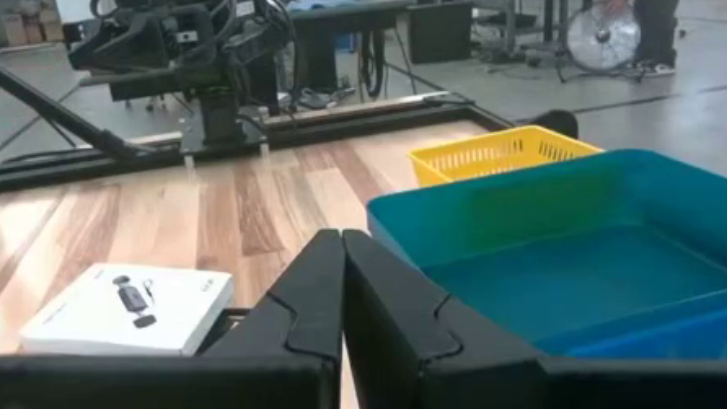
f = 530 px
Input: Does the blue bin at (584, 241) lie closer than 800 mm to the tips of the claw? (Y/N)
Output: Y
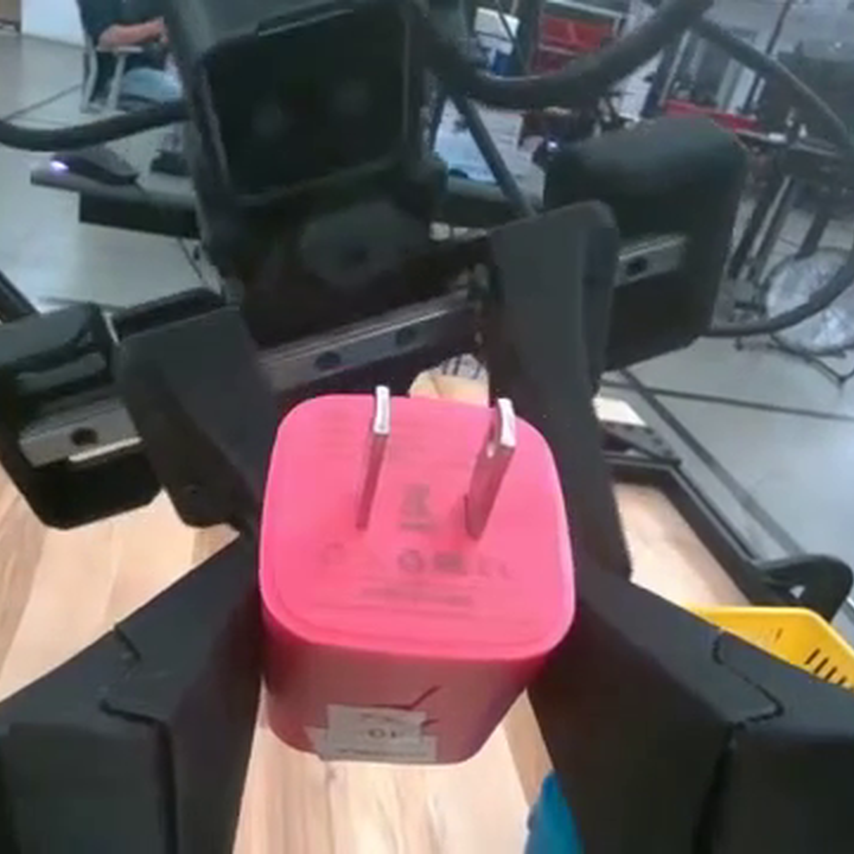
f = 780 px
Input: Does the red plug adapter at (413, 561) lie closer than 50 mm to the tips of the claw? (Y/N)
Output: Y
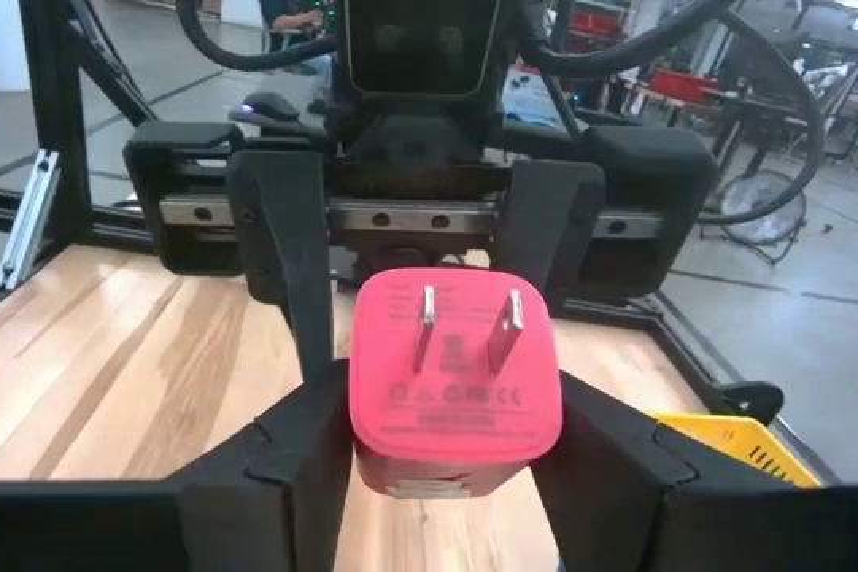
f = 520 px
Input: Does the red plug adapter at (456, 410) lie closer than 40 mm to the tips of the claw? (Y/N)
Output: Y
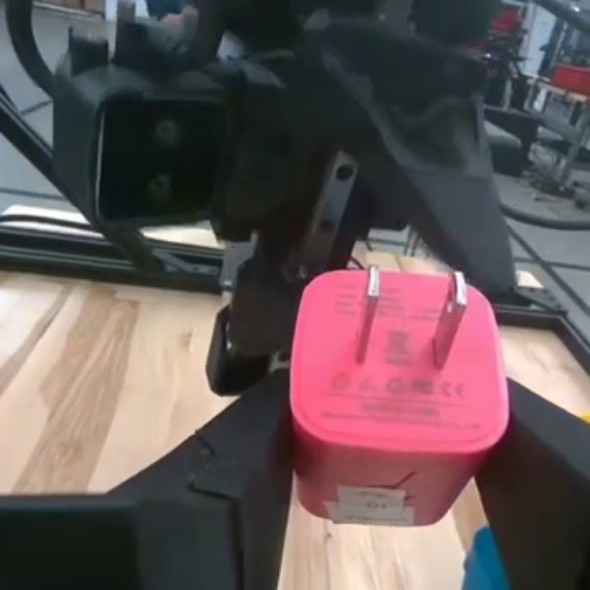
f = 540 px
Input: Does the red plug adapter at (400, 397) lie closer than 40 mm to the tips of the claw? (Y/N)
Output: Y
